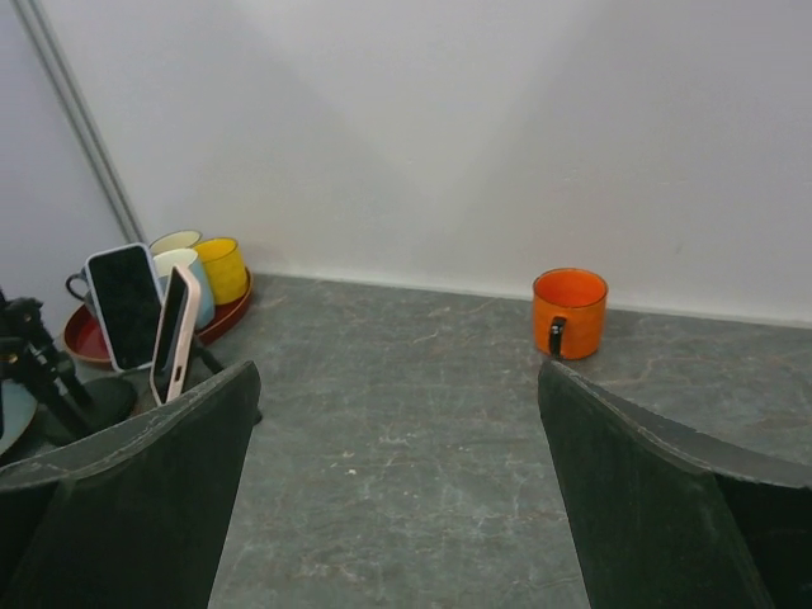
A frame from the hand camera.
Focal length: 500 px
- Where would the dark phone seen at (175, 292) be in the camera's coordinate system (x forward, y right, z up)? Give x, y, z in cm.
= [51.7, -23.9, 1.4]
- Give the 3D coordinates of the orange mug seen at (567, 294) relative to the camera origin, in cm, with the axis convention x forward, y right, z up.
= [63.4, 21.0, 1.4]
